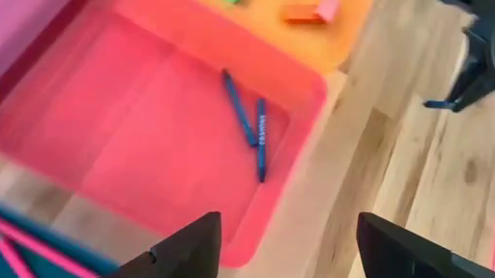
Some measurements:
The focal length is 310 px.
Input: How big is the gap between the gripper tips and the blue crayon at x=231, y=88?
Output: Around 24.1cm, I'd say.
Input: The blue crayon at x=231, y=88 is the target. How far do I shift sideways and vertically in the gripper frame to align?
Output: Move 4.7cm left and 2.8cm up.
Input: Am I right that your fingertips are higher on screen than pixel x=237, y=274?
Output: Yes.
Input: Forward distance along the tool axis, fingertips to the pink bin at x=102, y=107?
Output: Close to 19.6cm.
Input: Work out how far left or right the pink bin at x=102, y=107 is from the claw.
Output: 16.3cm left, more or less.
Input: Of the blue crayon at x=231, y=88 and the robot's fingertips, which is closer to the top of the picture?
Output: The blue crayon at x=231, y=88 is closer to the top edge than the robot's fingertips.
